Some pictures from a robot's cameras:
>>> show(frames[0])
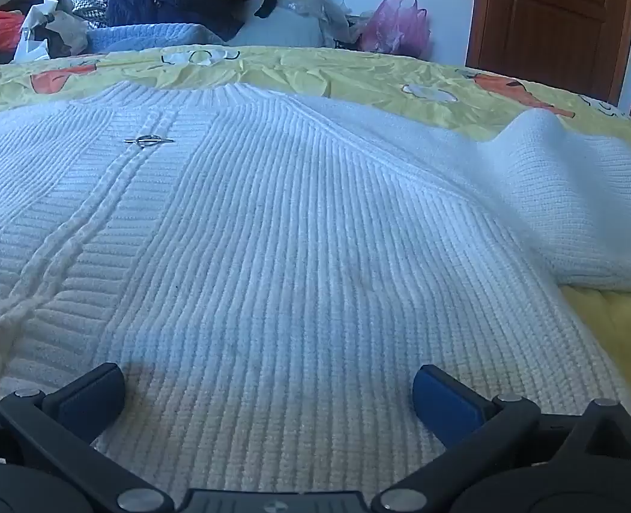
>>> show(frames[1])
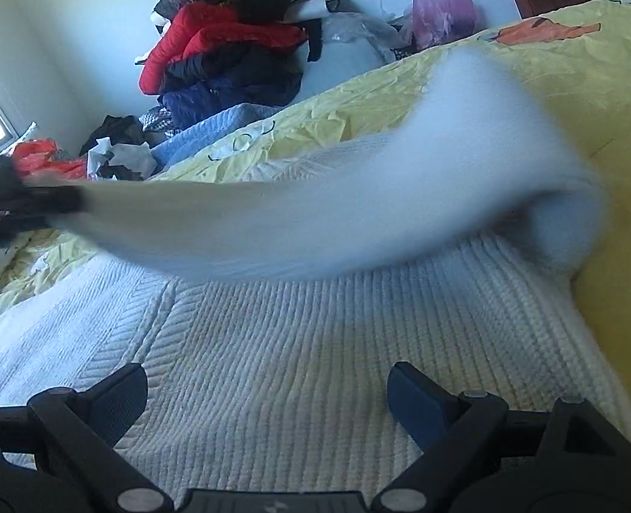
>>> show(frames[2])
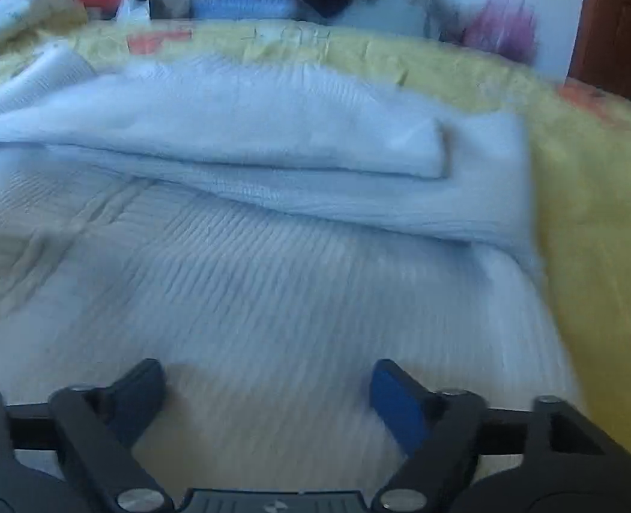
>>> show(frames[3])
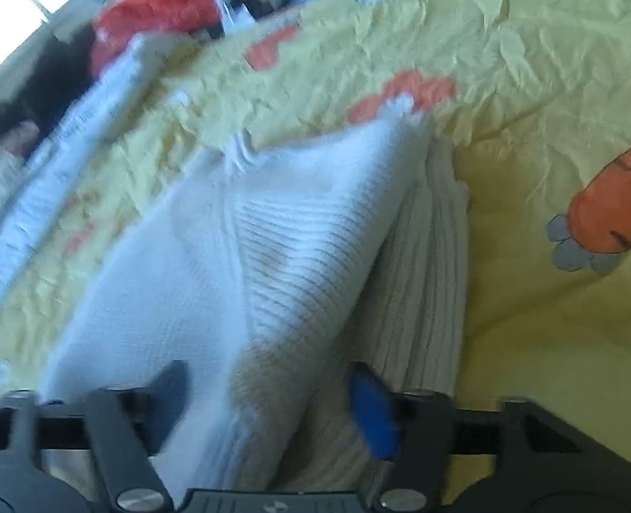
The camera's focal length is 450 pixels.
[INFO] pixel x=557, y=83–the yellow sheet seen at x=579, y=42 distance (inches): 2
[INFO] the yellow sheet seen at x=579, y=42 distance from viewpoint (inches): 10
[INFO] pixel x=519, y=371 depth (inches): 7
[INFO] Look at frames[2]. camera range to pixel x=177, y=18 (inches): 31
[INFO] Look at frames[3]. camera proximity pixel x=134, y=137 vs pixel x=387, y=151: pixel x=387, y=151
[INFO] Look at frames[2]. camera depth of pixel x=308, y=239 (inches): 8
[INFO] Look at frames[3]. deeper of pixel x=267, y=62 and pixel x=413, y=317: pixel x=267, y=62
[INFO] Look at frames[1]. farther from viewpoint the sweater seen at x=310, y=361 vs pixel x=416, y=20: pixel x=416, y=20
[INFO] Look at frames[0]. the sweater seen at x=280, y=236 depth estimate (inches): 8
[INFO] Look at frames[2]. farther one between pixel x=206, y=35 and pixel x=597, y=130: pixel x=206, y=35
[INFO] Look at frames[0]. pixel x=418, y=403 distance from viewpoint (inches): 5
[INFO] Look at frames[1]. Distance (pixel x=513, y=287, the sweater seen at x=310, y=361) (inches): 3
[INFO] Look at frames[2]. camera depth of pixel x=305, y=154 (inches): 10
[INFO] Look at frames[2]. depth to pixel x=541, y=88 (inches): 19
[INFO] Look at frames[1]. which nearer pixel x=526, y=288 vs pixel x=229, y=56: pixel x=526, y=288
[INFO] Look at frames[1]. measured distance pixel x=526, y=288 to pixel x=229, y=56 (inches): 62
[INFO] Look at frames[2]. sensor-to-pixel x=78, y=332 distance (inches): 6
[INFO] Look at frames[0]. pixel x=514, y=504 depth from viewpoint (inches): 2
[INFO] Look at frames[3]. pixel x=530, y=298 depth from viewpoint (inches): 7
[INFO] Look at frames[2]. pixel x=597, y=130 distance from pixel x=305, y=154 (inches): 13
